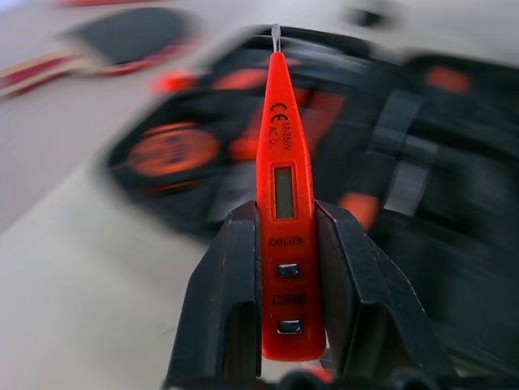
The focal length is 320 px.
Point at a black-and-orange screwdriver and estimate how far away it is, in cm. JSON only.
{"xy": [293, 327], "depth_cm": 8.0}
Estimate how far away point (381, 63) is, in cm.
27.8
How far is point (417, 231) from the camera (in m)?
0.182
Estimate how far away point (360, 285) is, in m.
0.060
